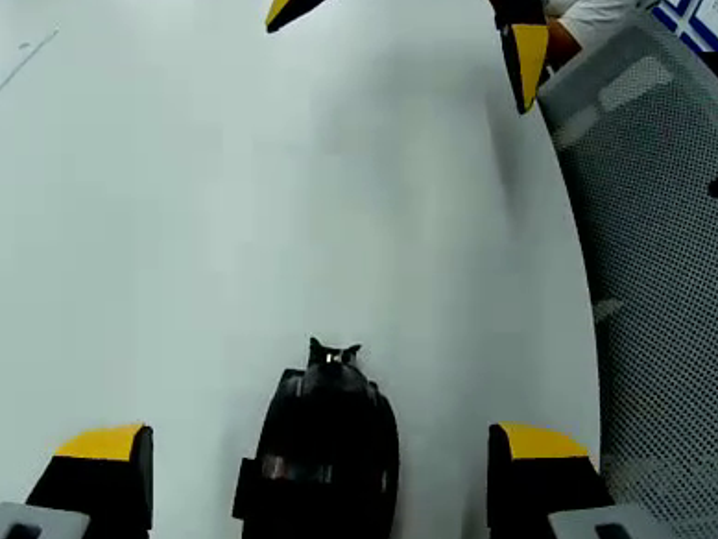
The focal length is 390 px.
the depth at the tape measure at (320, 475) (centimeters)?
9.3 cm from the camera.
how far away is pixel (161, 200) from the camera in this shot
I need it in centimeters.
23.0 cm, roughly.
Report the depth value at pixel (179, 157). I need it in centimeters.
I'd estimate 24.8 cm.
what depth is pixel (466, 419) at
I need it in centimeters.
19.9 cm.
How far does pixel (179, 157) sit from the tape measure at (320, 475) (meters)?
My estimate is 0.236 m.
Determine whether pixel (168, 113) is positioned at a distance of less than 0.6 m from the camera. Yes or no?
Yes.
